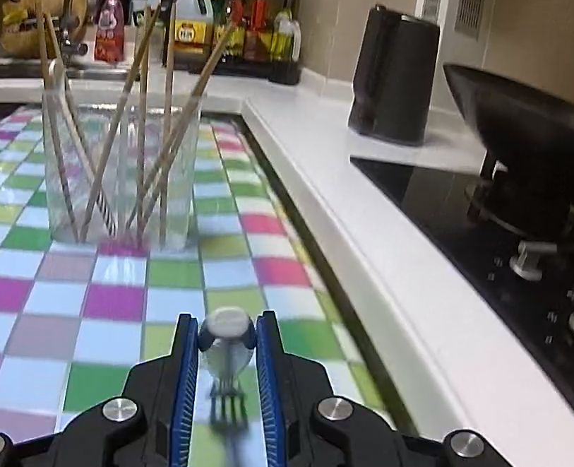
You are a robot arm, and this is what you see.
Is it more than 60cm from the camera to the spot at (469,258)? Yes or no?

No

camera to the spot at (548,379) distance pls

0.257m

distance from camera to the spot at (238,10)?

1.193m

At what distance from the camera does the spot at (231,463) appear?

0.225m

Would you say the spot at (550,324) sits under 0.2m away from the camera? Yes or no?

No

